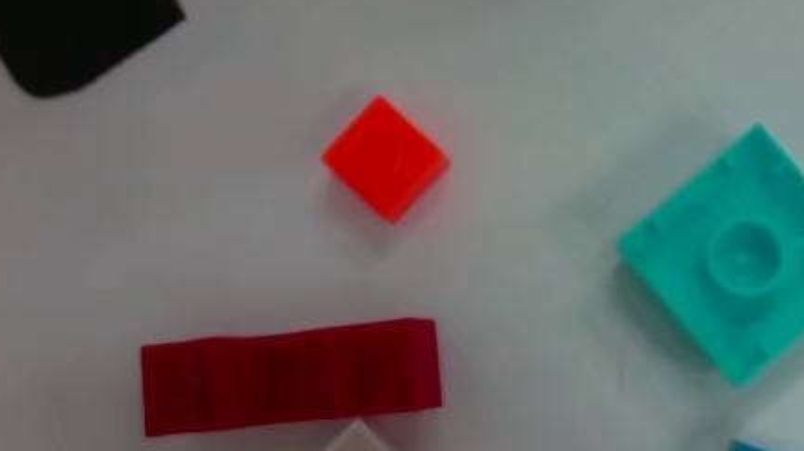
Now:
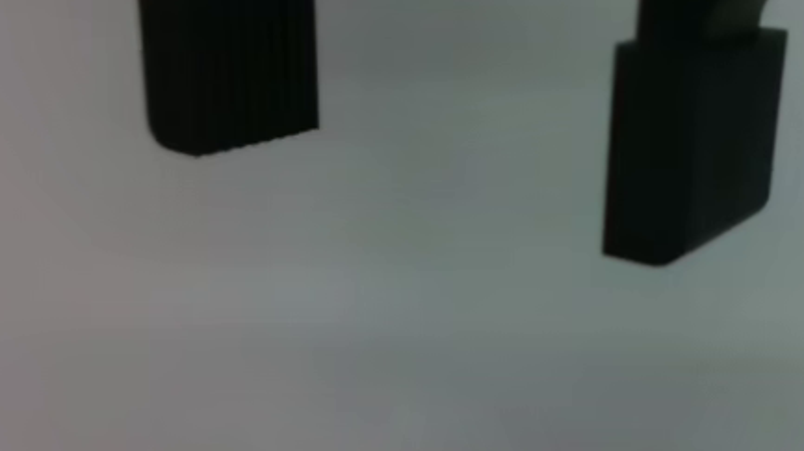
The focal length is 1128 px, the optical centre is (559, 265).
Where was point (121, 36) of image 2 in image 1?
out of view
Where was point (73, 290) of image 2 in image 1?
out of view
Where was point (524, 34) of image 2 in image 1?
out of view
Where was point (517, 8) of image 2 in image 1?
out of view
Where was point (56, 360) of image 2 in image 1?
out of view
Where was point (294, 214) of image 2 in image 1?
out of view
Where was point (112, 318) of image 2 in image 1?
out of view
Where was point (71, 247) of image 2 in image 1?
out of view
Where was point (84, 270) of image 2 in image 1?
out of view
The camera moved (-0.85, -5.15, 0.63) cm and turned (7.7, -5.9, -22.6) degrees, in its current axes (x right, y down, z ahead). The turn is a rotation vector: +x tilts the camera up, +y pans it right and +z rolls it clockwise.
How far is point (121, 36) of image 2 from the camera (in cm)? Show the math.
Same point in image 1: out of view, so can't triangulate
Estimated depth ≈ 23.0 cm
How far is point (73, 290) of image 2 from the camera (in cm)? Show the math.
Same point in image 1: out of view, so can't triangulate
Estimated depth ≈ 21.8 cm
